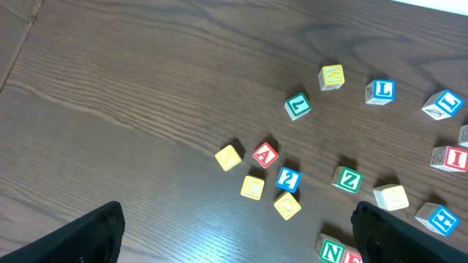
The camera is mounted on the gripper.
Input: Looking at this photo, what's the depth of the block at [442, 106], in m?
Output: 0.343 m.
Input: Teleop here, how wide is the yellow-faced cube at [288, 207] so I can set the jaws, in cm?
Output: 3.1 cm.
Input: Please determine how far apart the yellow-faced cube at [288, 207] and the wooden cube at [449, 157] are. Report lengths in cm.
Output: 23.7 cm.
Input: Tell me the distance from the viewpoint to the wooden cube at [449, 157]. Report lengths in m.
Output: 0.332 m.
